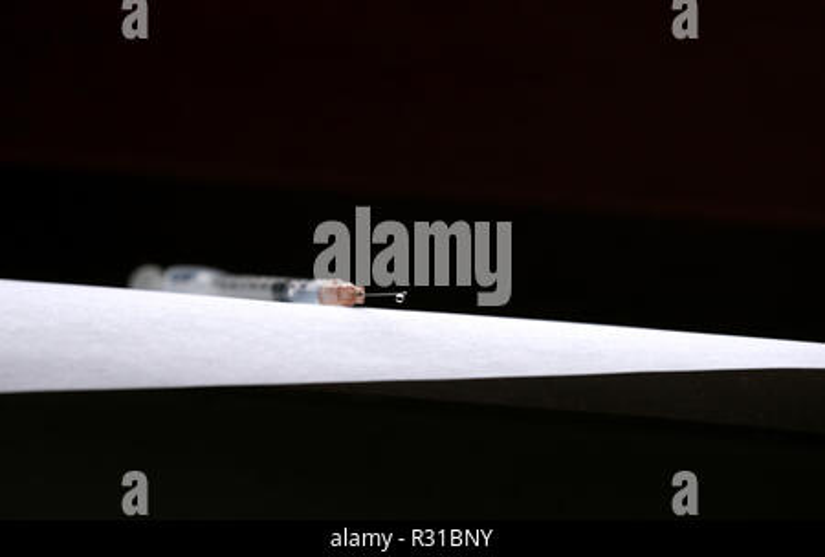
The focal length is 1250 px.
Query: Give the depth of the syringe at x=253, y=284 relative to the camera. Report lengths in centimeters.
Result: The depth of the syringe at x=253, y=284 is 46.7 centimeters.
